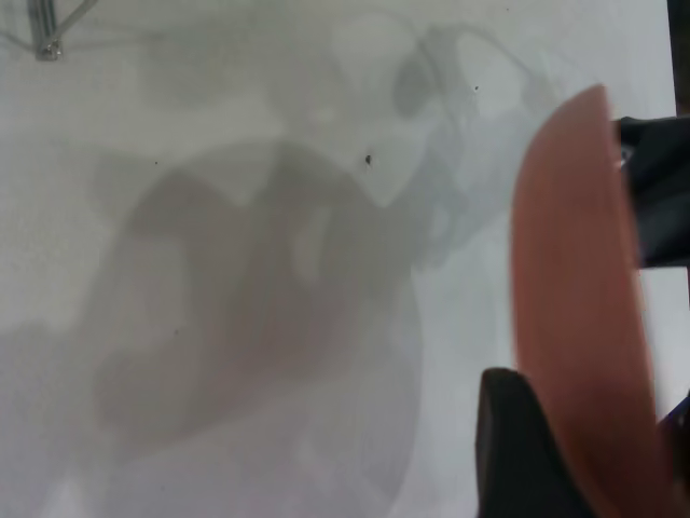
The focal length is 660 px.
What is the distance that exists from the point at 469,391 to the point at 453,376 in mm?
20

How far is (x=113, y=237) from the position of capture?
0.795 ft

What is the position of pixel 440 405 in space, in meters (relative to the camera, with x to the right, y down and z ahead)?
(0.051, 0.080, 0.382)

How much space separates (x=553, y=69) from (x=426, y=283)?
0.737ft

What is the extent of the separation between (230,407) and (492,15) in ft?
1.02

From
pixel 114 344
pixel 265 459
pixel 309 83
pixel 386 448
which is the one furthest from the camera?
pixel 386 448

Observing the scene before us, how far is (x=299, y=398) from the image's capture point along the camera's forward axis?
305 mm

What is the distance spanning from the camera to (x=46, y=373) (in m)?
0.22

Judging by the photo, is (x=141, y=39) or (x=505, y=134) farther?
(x=505, y=134)

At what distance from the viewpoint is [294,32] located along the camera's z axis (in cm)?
31.0

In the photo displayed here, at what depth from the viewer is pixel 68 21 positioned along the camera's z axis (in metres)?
0.23

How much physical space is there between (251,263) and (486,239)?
0.622ft

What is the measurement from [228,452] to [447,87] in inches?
9.73

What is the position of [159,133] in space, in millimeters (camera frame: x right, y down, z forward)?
(-75, -52, 257)

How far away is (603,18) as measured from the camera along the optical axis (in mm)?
566

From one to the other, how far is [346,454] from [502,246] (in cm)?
18.5

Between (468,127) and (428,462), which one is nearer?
(428,462)

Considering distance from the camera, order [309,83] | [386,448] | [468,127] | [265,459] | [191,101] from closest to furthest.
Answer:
[191,101]
[265,459]
[309,83]
[386,448]
[468,127]

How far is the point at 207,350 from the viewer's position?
0.886 feet

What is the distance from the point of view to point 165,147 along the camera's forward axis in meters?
0.26

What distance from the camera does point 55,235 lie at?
0.746 feet

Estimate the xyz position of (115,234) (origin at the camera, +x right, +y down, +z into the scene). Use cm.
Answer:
(-8.7, -1.2, 24.3)

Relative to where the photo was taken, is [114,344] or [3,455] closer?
[3,455]
